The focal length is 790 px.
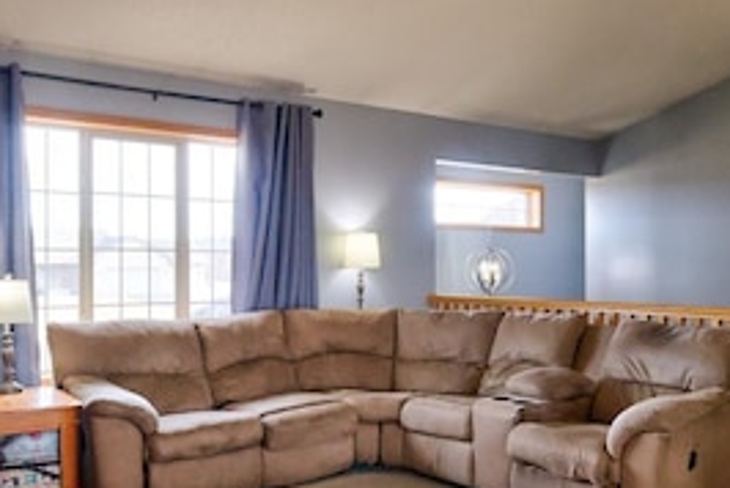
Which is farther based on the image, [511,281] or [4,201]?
[511,281]

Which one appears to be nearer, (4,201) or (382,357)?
(4,201)

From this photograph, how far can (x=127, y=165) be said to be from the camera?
16.2ft

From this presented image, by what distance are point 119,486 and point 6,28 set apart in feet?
7.82

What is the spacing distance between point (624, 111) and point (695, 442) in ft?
12.5

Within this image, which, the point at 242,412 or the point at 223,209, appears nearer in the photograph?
the point at 242,412

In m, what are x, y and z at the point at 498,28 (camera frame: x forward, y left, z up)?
(4.91, -0.84, 1.33)

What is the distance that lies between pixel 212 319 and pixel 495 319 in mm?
1714

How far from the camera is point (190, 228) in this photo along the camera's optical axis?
202 inches

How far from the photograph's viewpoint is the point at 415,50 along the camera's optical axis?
5051 millimetres

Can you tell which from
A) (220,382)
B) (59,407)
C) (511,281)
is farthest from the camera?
(511,281)

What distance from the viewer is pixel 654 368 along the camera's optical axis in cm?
389

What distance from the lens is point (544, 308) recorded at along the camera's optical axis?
5.10 m

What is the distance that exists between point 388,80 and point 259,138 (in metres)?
0.97

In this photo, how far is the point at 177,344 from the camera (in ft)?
15.0

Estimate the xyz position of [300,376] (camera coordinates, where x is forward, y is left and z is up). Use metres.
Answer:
(4.95, 0.38, -0.83)

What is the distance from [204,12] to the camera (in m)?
4.34

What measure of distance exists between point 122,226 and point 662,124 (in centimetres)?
440

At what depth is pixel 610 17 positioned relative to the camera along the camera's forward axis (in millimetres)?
4971

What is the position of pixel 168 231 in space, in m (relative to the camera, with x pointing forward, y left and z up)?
(5.07, 1.20, 0.07)

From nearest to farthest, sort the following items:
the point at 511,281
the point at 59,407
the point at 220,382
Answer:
the point at 59,407 < the point at 220,382 < the point at 511,281

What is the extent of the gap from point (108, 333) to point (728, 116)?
15.8ft

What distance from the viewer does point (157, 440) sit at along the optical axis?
383 cm
